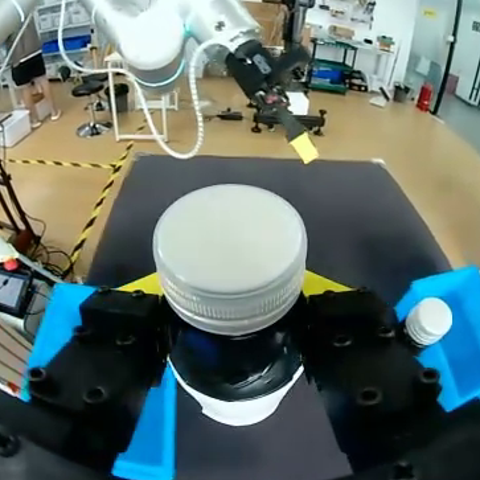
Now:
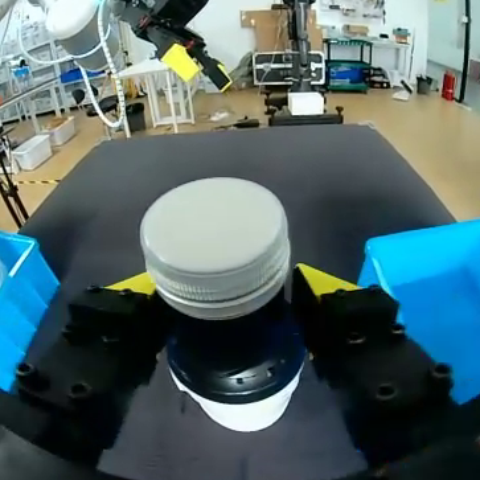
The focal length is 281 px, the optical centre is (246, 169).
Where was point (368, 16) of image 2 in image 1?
[355, 20]
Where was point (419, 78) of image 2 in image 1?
[397, 87]
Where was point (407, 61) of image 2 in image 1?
[388, 69]
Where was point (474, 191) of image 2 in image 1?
[441, 204]
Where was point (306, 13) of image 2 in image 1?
[303, 17]
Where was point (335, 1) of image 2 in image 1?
[326, 2]
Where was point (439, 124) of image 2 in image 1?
[413, 135]
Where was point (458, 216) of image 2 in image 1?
[425, 226]
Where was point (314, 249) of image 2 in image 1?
[365, 280]
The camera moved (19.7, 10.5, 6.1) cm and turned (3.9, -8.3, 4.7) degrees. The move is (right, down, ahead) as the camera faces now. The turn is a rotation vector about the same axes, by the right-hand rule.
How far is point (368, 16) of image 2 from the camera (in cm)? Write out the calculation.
Match in image 1: (355, 20)
Lens distortion: too large to triangulate
Depth ≈ 357.9 cm
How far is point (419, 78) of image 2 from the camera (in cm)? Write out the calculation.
Match in image 1: (397, 87)
Lens distortion: too large to triangulate
Depth ≈ 343.1 cm
